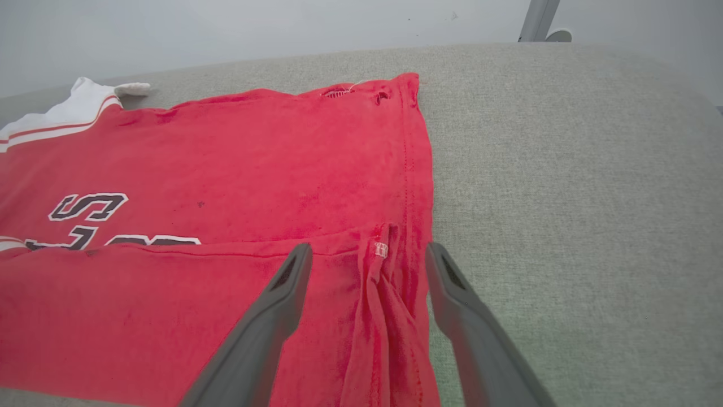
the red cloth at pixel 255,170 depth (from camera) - 0.213m
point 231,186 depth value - 0.207m
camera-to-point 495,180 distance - 0.193m
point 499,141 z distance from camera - 0.211m
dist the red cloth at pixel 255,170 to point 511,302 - 0.192m
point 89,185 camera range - 0.229m
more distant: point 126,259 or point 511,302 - Point 126,259
